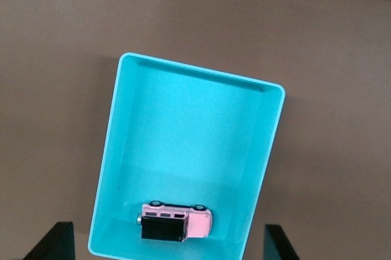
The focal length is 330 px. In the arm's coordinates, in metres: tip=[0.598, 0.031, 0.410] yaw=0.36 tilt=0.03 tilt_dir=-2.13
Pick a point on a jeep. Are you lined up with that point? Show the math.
Jeep: pixel (176, 221)
Spot straight below the gripper: (190, 116)
Gap right in the picture ≈ -0.025 m
Gap up in the picture ≈ -0.175 m
Picture right, in the arm's axes = (cos(yaw), sin(yaw)) = (cos(0.36), sin(0.36)) = (0.936, 0.352)
Picture up, in the arm's axes = (-sin(yaw), cos(yaw)) = (-0.352, 0.936)
Move = gap right * picture right + gap up * picture up = -0.025 * (0.936, 0.352) + (-0.175) * (-0.352, 0.936) = (0.038, -0.173) m
Goal = tip + move = (0.598, 0.031) + (0.038, -0.173) = (0.636, -0.142) m
Length of the move = sqrt(0.038^2 + (-0.173)^2) = 0.177 m
Lined up (within 0.02 m)? 0.177 >= 0.02, so no
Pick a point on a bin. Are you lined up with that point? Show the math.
Bin: pixel (112, 163)
Spot straight below the gripper: (190, 116)
Gap right in the picture ≈ -0.128 m
Gap up in the picture ≈ -0.069 m
Picture right, in the arm's axes = (cos(yaw), sin(yaw)) = (cos(0.36), sin(0.36)) = (0.936, 0.352)
Picture up, in the arm's axes = (-sin(yaw), cos(yaw)) = (-0.352, 0.936)
Move = gap right * picture right + gap up * picture up = -0.128 * (0.936, 0.352) + (-0.069) * (-0.352, 0.936) = (-0.096, -0.110) m
Goal = tip + move = (0.598, 0.031) + (-0.096, -0.110) = (0.502, -0.079) m
Length of the move = sqrt((-0.096)^2 + (-0.110)^2) = 0.146 m
Lined up (within 0.02 m)? 0.146 >= 0.02, so no
